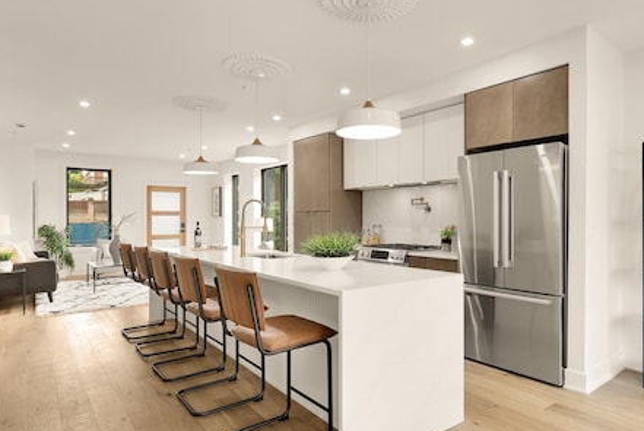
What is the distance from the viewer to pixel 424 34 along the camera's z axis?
127 inches

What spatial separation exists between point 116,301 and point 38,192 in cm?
418

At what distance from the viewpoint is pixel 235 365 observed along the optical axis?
3514 mm

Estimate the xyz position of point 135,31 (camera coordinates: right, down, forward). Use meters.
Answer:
(-1.35, -1.34, 3.36)

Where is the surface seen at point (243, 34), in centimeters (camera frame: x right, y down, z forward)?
(-58, -136, 338)

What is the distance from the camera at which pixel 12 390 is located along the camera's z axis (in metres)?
3.31

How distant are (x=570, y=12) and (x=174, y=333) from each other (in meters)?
4.52

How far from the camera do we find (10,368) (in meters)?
3.79

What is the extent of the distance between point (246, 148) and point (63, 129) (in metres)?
4.23

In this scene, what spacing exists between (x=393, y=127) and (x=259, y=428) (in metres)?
1.96

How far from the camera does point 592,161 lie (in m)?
3.07

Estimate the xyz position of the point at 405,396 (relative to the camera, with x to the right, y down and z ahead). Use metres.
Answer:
(0.45, 0.97, 2.29)

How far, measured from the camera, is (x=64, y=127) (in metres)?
6.86

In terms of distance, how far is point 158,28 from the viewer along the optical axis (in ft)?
10.8

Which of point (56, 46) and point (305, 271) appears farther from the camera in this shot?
point (56, 46)

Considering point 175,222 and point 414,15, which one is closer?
point 414,15

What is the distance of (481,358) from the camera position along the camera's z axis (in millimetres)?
3644

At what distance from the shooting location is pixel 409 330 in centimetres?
230

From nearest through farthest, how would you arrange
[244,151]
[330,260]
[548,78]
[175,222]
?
1. [330,260]
2. [548,78]
3. [244,151]
4. [175,222]

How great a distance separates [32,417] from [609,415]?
11.9 ft

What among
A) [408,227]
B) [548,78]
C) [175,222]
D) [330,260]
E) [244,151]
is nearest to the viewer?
[330,260]

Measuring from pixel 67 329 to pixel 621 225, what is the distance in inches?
222
